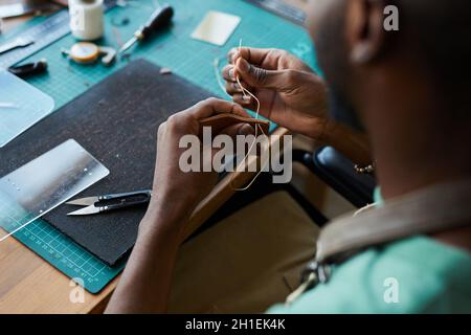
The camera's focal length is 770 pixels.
<question>depth from camera for the metal tool near (110,202)
Answer in a sentence.</question>
<answer>The depth is 940 mm.</answer>
<question>What's the distance between the metal tool near (110,202) and point (62,164)? Tell me briefly.</question>
<answer>Best guess: 91 mm.</answer>
<question>What's the distance to the small white tag from the camera position? Answer in a sentence.</question>
<answer>I'd say 1204 mm.</answer>
<question>Range to point (309,232)? Answer in a sentence.</question>
<answer>It's 1092 mm away.</answer>
<question>Camera distance of point (270,267)? Tell me briefly.</question>
<answer>Maybe 1055 mm.</answer>
<question>How far does point (62,164) lie from the point of view of this shot? Tell me briefly.</question>
<answer>980 mm or so.</answer>
<question>Please report the distance between the lens and point (466,175). Answer in a sentence.</question>
<answer>The camera is 697 mm from point (466,175).</answer>
